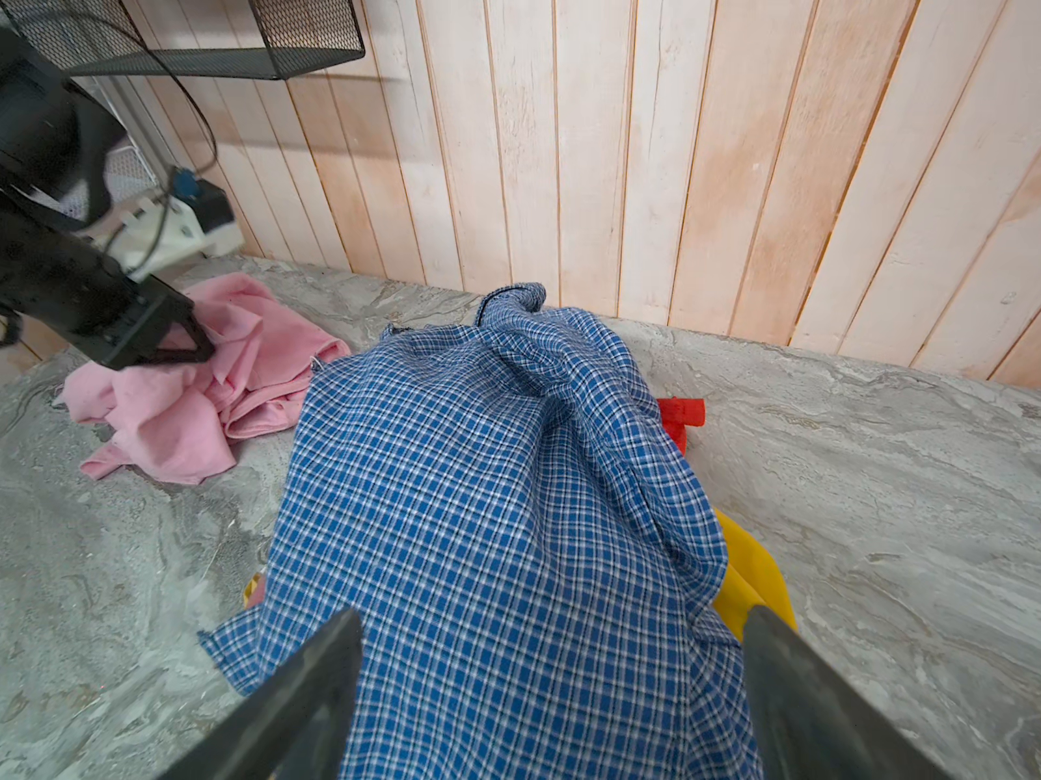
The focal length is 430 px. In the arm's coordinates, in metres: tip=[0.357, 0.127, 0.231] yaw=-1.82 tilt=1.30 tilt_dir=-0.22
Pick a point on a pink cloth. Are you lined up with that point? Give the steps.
Pink cloth: at (174, 410)
Where the gripper would land, going straight down: (562, 719)
Offset right in the picture ≈ -0.345 m
Offset up in the picture ≈ 0.238 m
Picture right, in the arm's axes = (cos(yaw), sin(yaw)) = (cos(-1.82), sin(-1.82)) = (-0.247, -0.969)
Picture up, in the arm's axes = (-sin(yaw), cos(yaw)) = (0.969, -0.247)
Move = offset right × picture right + offset up × picture up = -0.345 × (-0.247, -0.969) + 0.238 × (0.969, -0.247) = (0.316, 0.276) m
Target = tip + move = (0.357, 0.127) + (0.316, 0.276) = (0.673, 0.403) m
Length of the move = √(0.316² + 0.276²) = 0.420 m
Lined up (within 0.02 m)? 0.420 ≥ 0.02, so no
